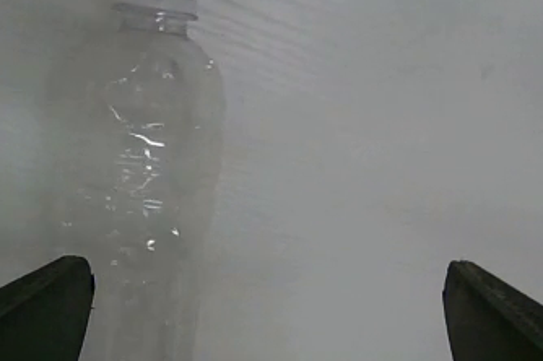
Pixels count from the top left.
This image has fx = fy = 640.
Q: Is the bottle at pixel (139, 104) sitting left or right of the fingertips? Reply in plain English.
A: To center on the bottle at pixel (139, 104), the arm must translate left.
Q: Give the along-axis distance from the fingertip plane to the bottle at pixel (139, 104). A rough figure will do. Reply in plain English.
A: The bottle at pixel (139, 104) lies ahead of the gripper tips, along the gripper axis, by 13 cm.
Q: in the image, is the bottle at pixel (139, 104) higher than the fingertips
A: Yes.
